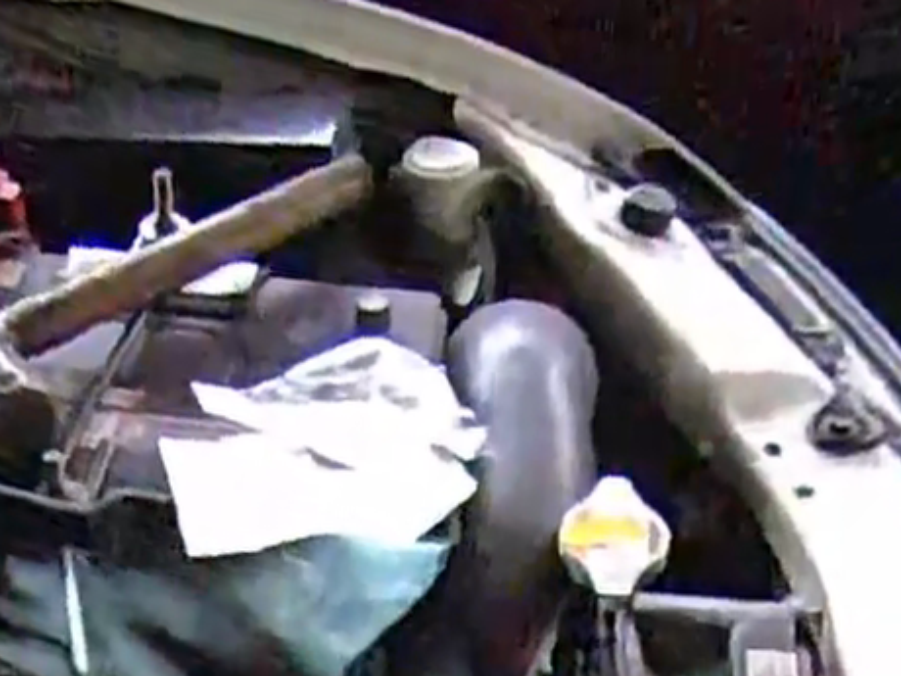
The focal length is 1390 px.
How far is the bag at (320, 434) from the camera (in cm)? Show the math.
Edge pixels: (174, 509), (485, 429)
True span ≈ 13.7 cm
Span in the image = √((485 - 174)² + (509 - 429)²) = 321 px
Distance = focal length · true span / span in the image = 1390 · 13.7 / 321 = 59.3 cm
